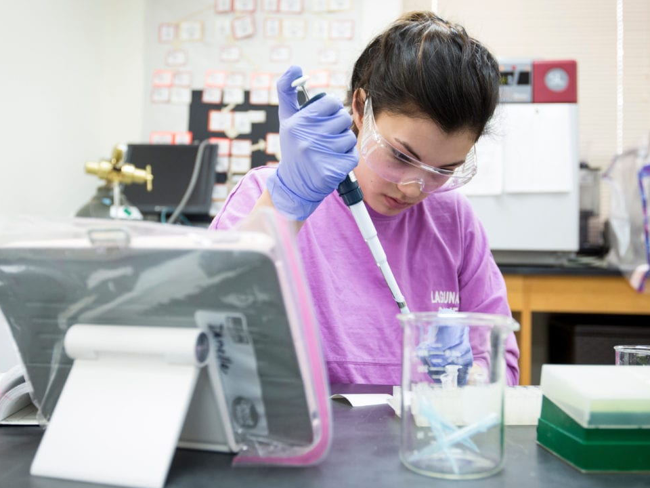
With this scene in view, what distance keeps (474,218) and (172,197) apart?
1.50 metres

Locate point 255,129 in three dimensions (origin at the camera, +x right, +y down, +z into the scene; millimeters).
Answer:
(-306, -507, 2620)

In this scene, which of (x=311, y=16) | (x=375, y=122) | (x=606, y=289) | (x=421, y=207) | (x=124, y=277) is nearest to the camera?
(x=124, y=277)

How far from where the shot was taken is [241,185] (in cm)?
118

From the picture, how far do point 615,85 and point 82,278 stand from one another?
8.93 ft

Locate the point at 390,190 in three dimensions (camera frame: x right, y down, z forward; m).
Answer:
(0.12, -0.10, 1.11)

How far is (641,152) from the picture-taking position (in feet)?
7.17

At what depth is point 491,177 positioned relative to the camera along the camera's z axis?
2.15 m

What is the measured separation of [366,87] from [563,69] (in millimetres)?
1290

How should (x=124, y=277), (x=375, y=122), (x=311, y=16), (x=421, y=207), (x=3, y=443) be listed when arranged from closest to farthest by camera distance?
(x=124, y=277) < (x=3, y=443) < (x=375, y=122) < (x=421, y=207) < (x=311, y=16)

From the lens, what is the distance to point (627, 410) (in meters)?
0.52

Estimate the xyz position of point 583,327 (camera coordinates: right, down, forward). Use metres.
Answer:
(0.90, 0.29, 2.04)

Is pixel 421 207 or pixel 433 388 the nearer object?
pixel 433 388

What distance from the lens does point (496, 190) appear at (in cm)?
213

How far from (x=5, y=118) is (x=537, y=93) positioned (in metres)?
1.84

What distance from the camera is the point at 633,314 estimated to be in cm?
216

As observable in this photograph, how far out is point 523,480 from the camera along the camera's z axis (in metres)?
0.51

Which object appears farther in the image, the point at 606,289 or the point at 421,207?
the point at 606,289

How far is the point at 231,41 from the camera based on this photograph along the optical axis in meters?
2.64

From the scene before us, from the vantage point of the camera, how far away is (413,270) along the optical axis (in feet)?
3.98

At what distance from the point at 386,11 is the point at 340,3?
202mm

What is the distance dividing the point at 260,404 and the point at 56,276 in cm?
21

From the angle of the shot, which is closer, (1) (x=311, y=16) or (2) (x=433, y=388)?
(2) (x=433, y=388)
